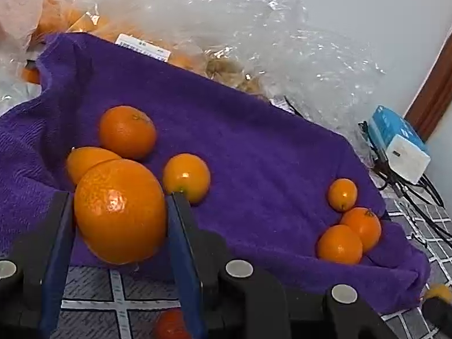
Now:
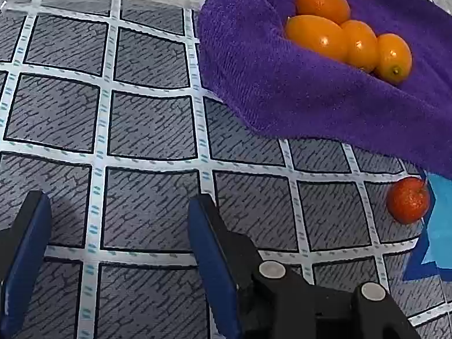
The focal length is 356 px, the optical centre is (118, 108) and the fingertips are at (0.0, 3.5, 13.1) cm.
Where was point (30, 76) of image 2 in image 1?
out of view
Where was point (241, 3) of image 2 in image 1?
out of view
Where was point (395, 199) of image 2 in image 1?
[164, 327]
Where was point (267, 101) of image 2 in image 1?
[10, 235]
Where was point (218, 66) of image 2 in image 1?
out of view
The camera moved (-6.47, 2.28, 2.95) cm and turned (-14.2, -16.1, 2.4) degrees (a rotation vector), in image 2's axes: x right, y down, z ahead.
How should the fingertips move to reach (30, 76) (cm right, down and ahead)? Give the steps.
Same point in image 1: out of view, so can't triangulate
Depth by eye ≈ 15.5 cm
Right of the camera = (x - centre x) · depth / focal length = (30 - 118) · 15.5 / 356 = -3.8 cm
Down from the camera = (y - centre y) · depth / focal length = (76 - 108) · 15.5 / 356 = -1.4 cm
From the fingertips = (right, down, depth) - fingertips = (-3.8, -1.4, 15.5) - (0.0, 3.5, 13.1) = (-3.8, -4.9, 2.4) cm
Would closing now pinch that exact spot? no
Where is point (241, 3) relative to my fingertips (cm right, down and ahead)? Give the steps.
Same point in image 1: out of view, so can't triangulate
Depth by eye ≈ 13.7 cm
Right of the camera ≈ 5.1 cm
Down from the camera ≈ -4.4 cm
From the fingertips = (right, down, depth) - fingertips = (5.1, -4.4, 13.7) - (0.0, 3.5, 13.1) = (5.1, -7.9, 0.6) cm
Would closing now pinch that exact spot? no
